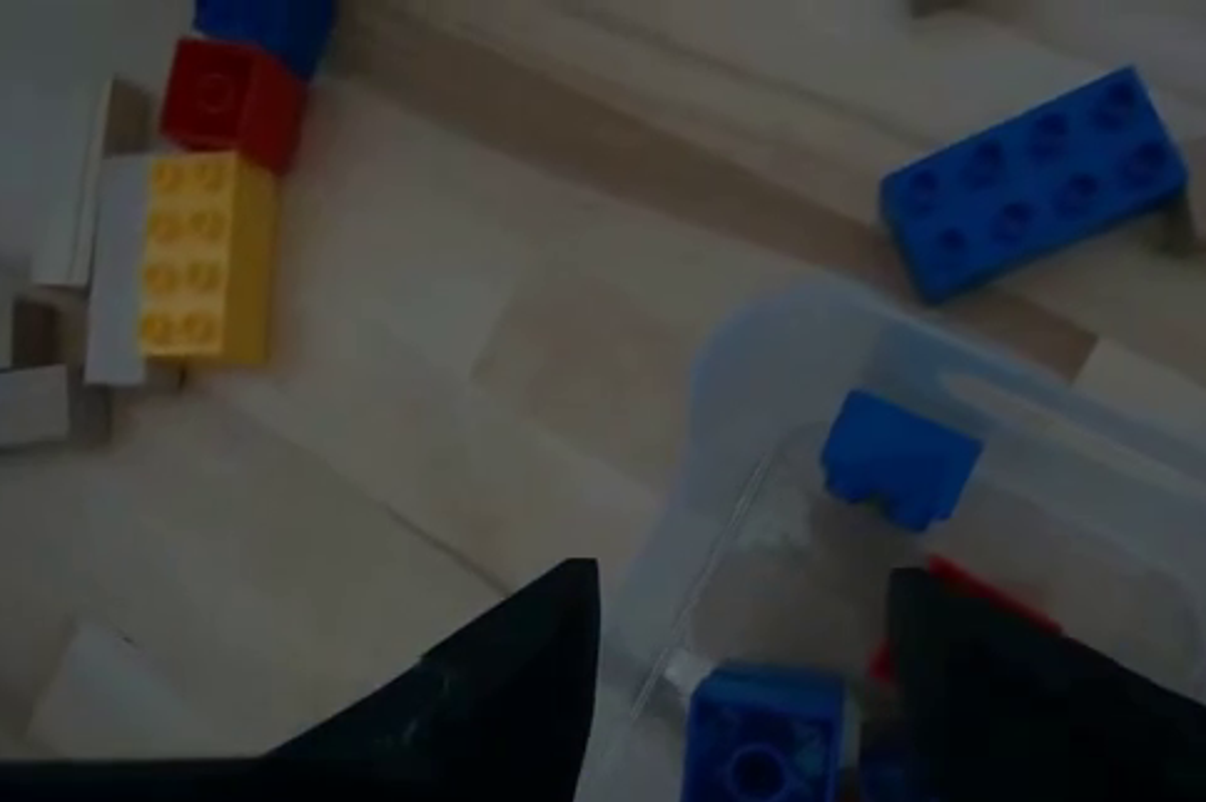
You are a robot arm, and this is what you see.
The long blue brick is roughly 3.4 cm across.
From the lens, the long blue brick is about 19.4 cm away.
